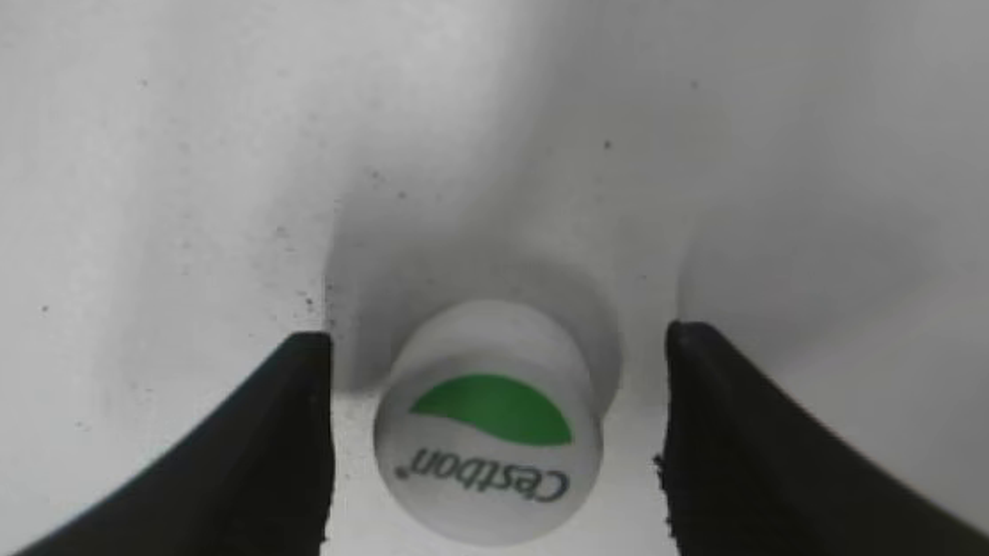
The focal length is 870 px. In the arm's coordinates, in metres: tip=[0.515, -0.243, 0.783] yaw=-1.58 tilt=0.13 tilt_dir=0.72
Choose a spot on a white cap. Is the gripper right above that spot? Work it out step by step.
White cap: at (489, 443)
Where the gripper would land: (500, 396)
Offset right in the picture ≈ -0.001 m
Offset up in the picture ≈ -0.003 m
Picture right, in the arm's axes = (cos(yaw), sin(yaw)) = (cos(-1.58), sin(-1.58)) = (-0.009, -1.000)
Picture up, in the arm's axes = (-sin(yaw), cos(yaw)) = (1.000, -0.009)
Move = offset right * picture right + offset up * picture up = -0.001 * (-0.009, -1.000) + (-0.003) * (1.000, -0.009) = (-0.003, 0.001) m
Target = tip + move = (0.515, -0.243) + (-0.003, 0.001) = (0.512, -0.242) m
Length of the move = sqrt((-0.003)^2 + 0.001^2) = 0.003 m
Lined up (within 0.02 m)? 0.003 < 0.02, so yes
